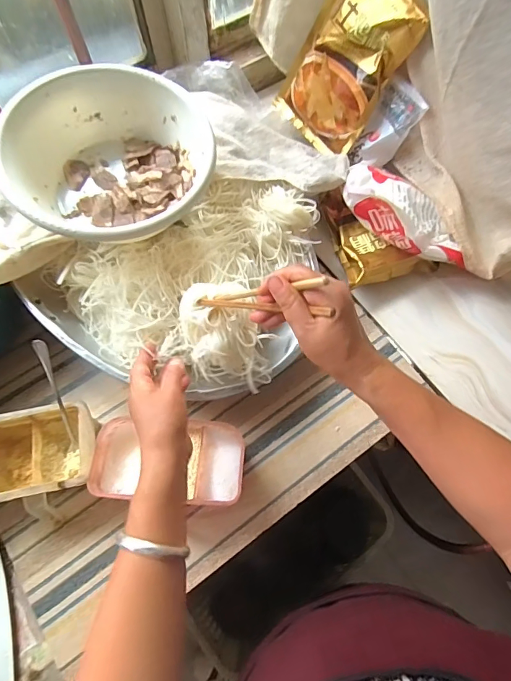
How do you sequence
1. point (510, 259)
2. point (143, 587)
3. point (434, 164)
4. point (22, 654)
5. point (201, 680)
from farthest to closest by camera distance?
point (201, 680), point (434, 164), point (510, 259), point (22, 654), point (143, 587)

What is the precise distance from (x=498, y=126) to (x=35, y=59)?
25.97 inches

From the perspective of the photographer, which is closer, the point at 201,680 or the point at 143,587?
the point at 143,587

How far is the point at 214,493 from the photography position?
0.520m

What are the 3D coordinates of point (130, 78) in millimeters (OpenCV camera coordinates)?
(-165, -350, 566)

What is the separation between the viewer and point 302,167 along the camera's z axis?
0.643 metres

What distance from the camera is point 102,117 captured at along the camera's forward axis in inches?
23.84

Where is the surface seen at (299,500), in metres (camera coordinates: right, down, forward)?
(0.059, 0.209, 0.553)

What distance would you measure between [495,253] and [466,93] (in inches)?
8.83

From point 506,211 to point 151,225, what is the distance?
482mm

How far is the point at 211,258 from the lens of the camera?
1.780 ft

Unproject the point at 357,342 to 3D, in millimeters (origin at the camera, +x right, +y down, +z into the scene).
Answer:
(89, 2, 362)

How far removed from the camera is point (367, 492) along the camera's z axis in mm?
918

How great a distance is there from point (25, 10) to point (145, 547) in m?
0.714

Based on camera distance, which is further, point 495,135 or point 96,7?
point 96,7

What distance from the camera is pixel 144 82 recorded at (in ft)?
1.860

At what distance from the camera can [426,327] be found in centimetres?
63.5

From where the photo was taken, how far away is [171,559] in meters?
0.371

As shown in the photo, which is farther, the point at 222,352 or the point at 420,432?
the point at 222,352

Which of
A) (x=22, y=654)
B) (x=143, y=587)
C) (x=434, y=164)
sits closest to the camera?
(x=143, y=587)

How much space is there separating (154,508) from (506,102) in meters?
0.612

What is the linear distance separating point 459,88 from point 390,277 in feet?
0.859

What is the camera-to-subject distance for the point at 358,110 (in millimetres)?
690
